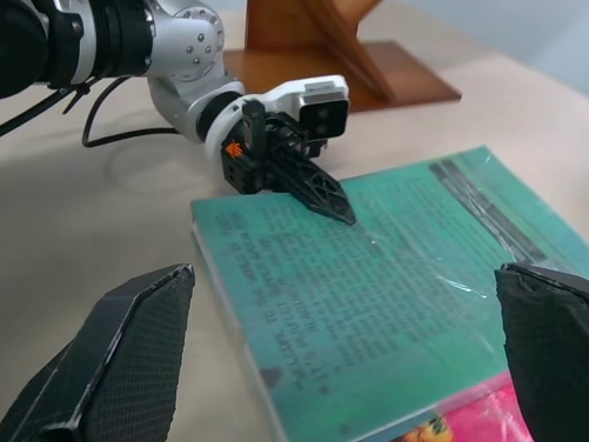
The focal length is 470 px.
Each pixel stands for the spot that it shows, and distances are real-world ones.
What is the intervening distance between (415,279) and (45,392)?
0.781 ft

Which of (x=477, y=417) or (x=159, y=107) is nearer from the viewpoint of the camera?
(x=477, y=417)

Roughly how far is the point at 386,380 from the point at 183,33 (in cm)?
24.8

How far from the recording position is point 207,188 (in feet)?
1.235

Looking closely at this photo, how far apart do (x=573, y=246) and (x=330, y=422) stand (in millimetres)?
219

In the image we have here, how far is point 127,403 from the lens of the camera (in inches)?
2.62

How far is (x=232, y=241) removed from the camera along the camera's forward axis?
11.03 inches

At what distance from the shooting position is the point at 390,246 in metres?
0.292

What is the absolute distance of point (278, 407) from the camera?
203 mm

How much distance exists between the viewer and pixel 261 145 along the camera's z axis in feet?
1.038

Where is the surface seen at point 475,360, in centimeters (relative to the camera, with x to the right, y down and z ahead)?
(9.4, 7.3, 23.8)

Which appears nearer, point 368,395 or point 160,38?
point 368,395

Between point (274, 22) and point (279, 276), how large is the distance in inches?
15.14

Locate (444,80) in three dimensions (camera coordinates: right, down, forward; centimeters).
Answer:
(18.7, -17.5, 57.9)

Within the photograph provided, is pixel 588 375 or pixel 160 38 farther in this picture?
pixel 160 38

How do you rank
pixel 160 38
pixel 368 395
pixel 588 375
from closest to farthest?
pixel 588 375 → pixel 368 395 → pixel 160 38

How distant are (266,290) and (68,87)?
0.565 feet

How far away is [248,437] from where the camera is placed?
0.232 m

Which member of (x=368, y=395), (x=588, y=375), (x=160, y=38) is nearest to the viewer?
(x=588, y=375)

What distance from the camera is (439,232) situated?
30.8 cm

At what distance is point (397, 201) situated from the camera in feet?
1.071

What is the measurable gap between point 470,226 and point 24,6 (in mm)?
287

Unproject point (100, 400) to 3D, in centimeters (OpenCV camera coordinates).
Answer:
(-2.6, 2.4, 6.0)
